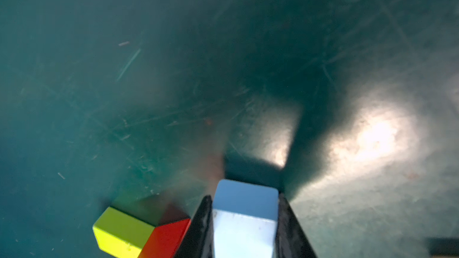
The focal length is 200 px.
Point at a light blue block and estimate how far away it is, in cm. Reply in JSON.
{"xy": [245, 203], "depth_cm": 8.2}
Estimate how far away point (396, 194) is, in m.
0.076
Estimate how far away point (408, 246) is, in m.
0.085
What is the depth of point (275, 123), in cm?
7.8
